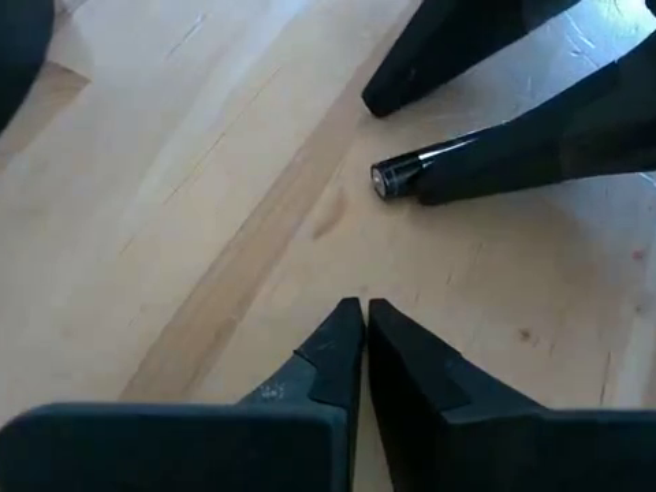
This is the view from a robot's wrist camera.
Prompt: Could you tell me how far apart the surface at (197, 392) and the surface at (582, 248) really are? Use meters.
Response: About 0.103 m.

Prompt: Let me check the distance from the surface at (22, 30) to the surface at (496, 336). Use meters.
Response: 0.161 m

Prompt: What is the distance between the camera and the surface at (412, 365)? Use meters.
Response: 0.072 m, roughly.

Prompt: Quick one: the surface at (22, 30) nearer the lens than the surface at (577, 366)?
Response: no

